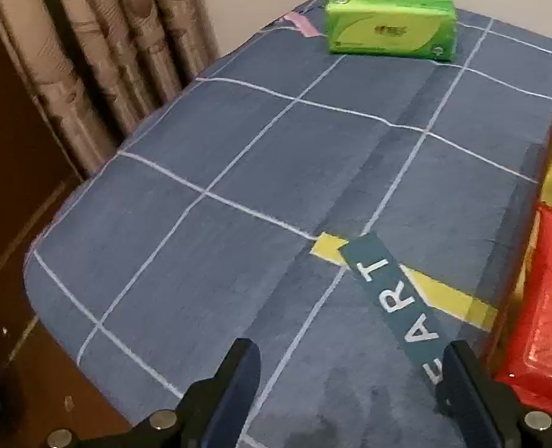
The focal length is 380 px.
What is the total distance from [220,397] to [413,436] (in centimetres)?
12.6

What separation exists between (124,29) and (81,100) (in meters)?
0.16

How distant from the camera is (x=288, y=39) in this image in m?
0.41

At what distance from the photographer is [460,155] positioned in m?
0.26

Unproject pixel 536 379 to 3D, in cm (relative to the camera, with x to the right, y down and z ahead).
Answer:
(10.2, 6.3, 11.5)

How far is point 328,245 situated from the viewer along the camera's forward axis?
23.2 cm

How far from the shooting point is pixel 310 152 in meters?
0.29

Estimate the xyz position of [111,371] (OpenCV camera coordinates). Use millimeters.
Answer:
(-108, 90, 210)

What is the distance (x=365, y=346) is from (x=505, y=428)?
0.13 metres

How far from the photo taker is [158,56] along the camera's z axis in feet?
2.38

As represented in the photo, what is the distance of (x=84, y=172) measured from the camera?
72.3 cm

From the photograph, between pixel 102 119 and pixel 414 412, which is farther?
pixel 102 119

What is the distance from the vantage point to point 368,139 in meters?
0.28

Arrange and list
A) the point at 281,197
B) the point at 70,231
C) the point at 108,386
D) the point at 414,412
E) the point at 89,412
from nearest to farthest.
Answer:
the point at 414,412 < the point at 108,386 < the point at 281,197 < the point at 70,231 < the point at 89,412

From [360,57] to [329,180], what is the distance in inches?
7.20

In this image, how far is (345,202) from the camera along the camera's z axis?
250mm

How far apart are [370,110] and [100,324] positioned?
0.27m

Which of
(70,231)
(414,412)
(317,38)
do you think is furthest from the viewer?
(317,38)

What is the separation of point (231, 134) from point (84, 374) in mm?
222

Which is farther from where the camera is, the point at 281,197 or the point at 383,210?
the point at 281,197

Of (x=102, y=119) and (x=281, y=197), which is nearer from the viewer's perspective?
(x=281, y=197)

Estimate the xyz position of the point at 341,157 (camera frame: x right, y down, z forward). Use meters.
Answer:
(0.048, -0.050, 0.277)

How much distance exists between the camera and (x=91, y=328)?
0.23 m
